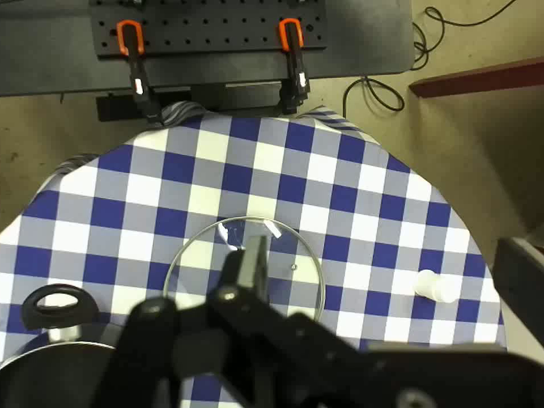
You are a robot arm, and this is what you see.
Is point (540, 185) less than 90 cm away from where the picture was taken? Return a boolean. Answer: false
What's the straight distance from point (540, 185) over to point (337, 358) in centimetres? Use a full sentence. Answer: Going straight from point (540, 185) to point (337, 358) covers 177.7 cm.
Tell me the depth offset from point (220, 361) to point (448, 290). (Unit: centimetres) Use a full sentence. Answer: Taking point (220, 361) as the reference, point (448, 290) is farther away by 51.2 cm.
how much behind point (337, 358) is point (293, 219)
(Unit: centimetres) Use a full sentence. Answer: Relative to point (337, 358), point (293, 219) is further back by 56.5 cm.
